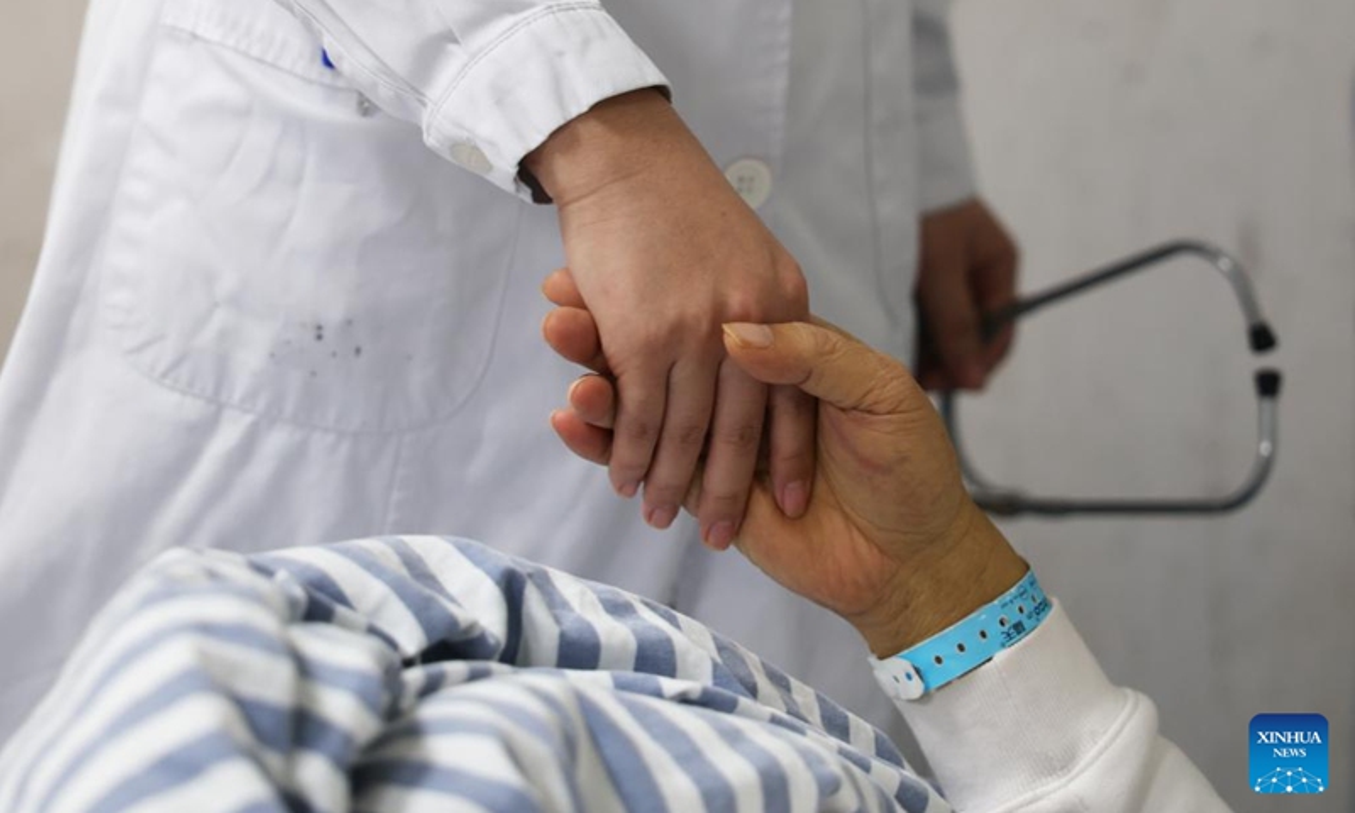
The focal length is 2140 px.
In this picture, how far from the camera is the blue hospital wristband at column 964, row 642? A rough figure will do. around 30 in
